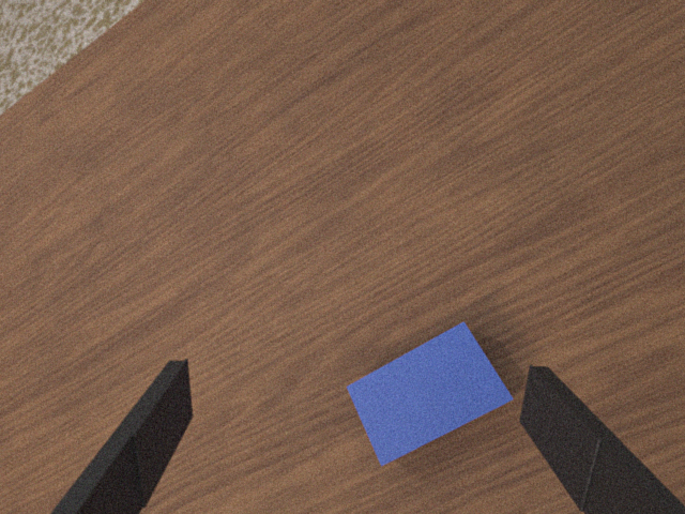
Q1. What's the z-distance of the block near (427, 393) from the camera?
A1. I'd say 21.7 cm.

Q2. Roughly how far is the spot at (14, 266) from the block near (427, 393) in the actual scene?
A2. I get 49.1 cm.

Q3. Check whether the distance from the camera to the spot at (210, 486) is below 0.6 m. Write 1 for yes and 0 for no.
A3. 1

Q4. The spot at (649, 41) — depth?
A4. It's 26.1 cm away.

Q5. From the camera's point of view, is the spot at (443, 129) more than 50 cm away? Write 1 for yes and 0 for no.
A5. 0

